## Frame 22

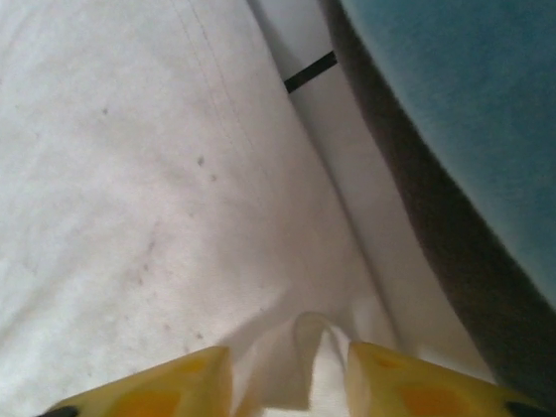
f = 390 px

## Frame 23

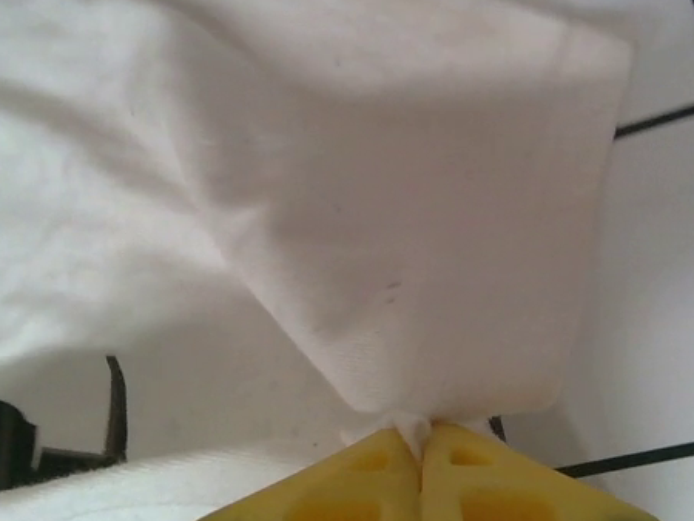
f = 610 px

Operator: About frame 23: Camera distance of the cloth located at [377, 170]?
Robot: The depth of the cloth located at [377, 170] is 21.5 cm.
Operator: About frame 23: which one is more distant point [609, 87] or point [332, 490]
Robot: In terms of distance to the camera, between point [609, 87] and point [332, 490] the larger belongs to point [609, 87].
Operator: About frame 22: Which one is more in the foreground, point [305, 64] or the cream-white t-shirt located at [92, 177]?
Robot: Looking at point [305, 64] and the cream-white t-shirt located at [92, 177], the camera sits closer to point [305, 64].
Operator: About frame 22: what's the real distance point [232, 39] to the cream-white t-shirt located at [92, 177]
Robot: The real-world distance between point [232, 39] and the cream-white t-shirt located at [92, 177] is approximately 7.8 cm.
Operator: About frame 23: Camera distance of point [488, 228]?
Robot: The distance from the camera to point [488, 228] is 19.8 cm.
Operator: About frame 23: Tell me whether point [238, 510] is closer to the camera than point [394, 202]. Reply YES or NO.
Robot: YES.
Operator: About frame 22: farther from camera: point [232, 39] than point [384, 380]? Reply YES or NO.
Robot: YES.
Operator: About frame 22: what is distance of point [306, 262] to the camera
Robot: The camera's distance to point [306, 262] comes out to 11.2 cm.
